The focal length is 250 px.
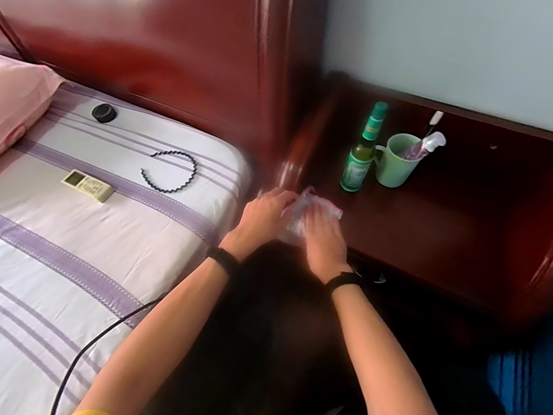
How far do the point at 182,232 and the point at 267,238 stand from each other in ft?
0.700

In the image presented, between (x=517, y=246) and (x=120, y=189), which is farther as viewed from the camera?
(x=120, y=189)

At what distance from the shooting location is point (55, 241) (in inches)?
21.41

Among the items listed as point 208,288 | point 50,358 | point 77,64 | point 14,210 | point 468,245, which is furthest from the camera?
point 77,64

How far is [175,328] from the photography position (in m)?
0.334

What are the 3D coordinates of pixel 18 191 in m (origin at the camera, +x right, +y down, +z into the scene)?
(-0.636, -0.039, 0.610)

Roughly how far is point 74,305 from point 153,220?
21.4 cm

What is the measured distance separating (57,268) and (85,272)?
0.067 metres

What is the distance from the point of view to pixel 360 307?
37.2 cm

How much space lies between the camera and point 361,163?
521 millimetres

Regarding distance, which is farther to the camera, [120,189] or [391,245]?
[391,245]

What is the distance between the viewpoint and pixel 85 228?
560 mm

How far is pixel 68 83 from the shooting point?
71.8 centimetres

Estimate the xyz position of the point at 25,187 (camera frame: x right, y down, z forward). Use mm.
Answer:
(-623, -49, 613)

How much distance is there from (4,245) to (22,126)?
1.143 feet

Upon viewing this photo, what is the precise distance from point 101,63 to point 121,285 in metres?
0.928

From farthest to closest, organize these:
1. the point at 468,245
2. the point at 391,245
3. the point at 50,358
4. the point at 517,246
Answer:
1. the point at 391,245
2. the point at 468,245
3. the point at 517,246
4. the point at 50,358

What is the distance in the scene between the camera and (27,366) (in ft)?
1.436

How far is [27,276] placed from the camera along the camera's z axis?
517 mm

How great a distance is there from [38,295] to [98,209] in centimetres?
20.1

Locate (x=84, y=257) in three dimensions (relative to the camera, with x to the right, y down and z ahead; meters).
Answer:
(-0.406, 0.107, 0.524)

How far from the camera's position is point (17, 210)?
1.915 feet
